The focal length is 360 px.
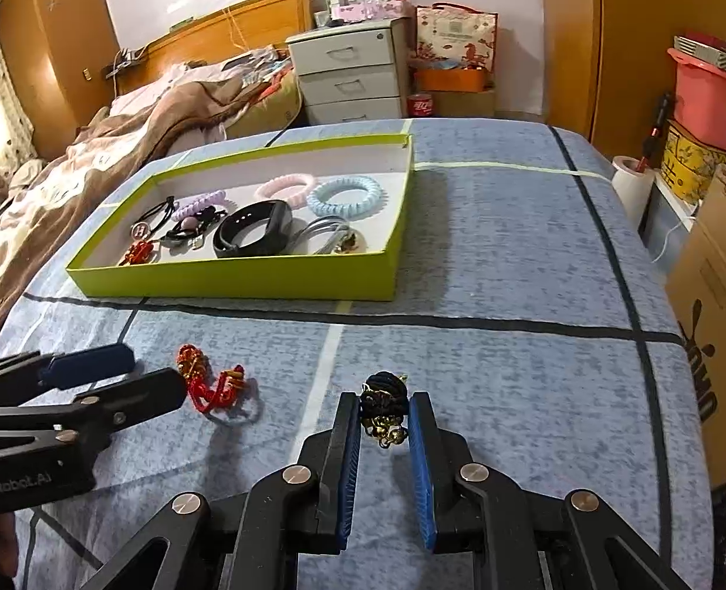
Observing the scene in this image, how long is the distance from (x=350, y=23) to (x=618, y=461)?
156.8 cm

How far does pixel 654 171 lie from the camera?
71.0cm

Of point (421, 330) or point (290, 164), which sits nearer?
point (421, 330)

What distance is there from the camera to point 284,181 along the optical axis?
0.291 m

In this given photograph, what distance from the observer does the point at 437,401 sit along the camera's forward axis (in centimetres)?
14.2

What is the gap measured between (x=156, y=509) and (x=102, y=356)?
8.9 centimetres

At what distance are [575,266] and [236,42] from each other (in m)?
1.931

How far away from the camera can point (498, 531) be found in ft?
0.173

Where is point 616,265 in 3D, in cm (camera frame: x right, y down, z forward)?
(14.7, -1.9, 17.3)

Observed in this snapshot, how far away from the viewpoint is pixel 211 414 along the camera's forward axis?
0.155 meters

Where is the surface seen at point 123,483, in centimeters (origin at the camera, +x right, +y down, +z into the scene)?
(-12.1, 9.1, 13.3)

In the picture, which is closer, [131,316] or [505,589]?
[505,589]

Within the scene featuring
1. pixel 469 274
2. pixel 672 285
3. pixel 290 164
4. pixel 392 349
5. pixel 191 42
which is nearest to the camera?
pixel 392 349

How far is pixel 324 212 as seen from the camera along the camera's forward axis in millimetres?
241

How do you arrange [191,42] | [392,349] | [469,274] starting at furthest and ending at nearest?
[191,42]
[469,274]
[392,349]

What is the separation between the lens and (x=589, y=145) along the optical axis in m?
0.291

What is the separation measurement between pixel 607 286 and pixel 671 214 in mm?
816

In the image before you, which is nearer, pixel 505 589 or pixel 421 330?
pixel 505 589

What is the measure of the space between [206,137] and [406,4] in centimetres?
103.5

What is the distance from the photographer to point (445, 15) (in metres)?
1.130

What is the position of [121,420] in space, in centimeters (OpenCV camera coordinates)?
(-9.0, 4.5, 10.7)

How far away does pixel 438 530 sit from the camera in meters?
0.058

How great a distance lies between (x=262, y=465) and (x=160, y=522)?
0.283 ft
